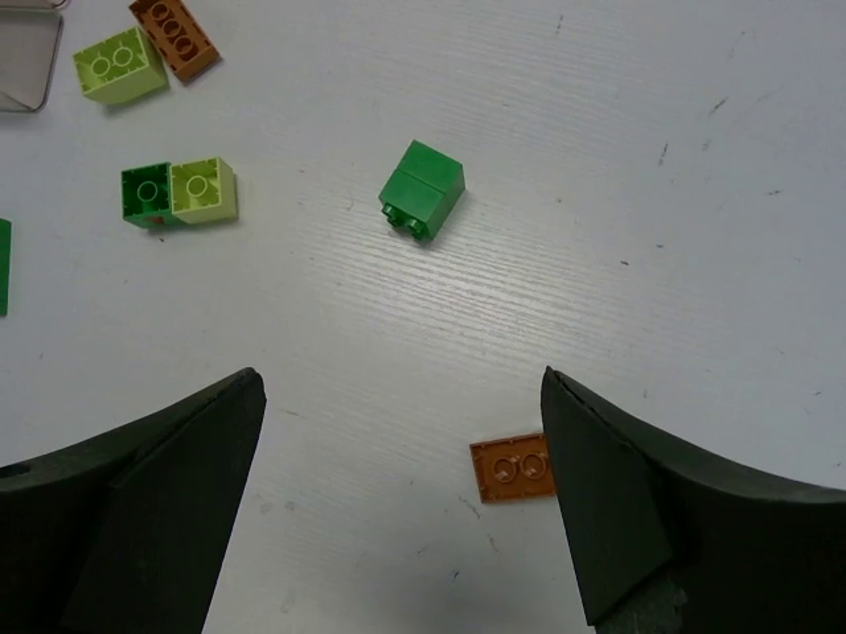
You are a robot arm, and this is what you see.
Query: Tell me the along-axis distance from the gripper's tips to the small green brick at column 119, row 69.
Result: About 255mm.
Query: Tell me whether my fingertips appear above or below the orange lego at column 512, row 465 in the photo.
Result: Above.
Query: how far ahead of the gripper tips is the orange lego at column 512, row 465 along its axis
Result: About 34mm.
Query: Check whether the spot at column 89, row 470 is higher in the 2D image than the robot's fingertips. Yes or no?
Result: No.
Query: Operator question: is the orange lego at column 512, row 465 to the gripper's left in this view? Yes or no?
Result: No.
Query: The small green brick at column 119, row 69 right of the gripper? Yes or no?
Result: No.
